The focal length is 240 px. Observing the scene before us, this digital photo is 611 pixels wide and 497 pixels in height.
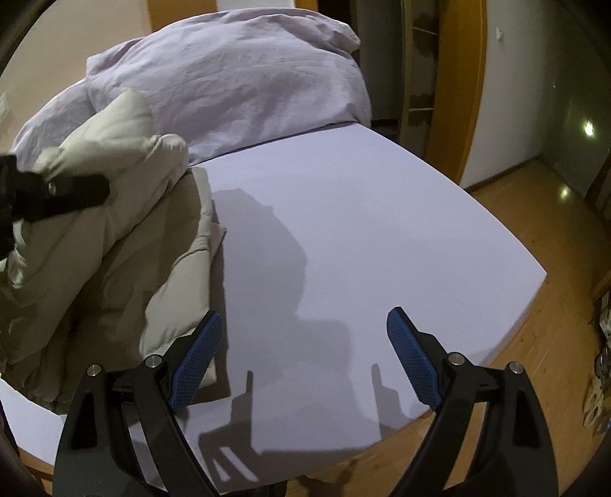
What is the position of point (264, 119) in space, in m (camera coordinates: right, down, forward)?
(-0.075, -0.229, 0.374)

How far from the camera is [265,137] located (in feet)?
1.29

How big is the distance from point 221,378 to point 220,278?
91mm

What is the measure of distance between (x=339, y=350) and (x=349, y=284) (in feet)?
0.19

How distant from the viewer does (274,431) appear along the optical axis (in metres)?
0.12

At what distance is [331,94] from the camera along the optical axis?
0.39m

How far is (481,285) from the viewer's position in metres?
0.17

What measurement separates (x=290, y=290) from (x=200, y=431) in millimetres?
138

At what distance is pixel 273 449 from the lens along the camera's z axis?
11.2cm

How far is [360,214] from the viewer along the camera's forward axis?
250mm

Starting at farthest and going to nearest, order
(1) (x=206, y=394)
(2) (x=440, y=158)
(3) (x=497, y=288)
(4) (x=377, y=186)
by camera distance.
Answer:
(2) (x=440, y=158), (4) (x=377, y=186), (3) (x=497, y=288), (1) (x=206, y=394)

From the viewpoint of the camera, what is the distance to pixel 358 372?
147 mm

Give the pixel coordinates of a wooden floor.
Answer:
(535,344)

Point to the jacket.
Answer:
[115, 249]

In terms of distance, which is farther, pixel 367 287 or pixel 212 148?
pixel 212 148

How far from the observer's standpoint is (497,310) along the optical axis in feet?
0.50

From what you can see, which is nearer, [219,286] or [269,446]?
[269,446]

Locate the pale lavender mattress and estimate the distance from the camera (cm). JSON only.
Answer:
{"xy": [344, 229], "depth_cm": 23.8}

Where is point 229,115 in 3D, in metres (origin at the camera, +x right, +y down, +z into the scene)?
(-0.133, -0.231, 0.350)

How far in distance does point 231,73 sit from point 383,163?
0.970 feet
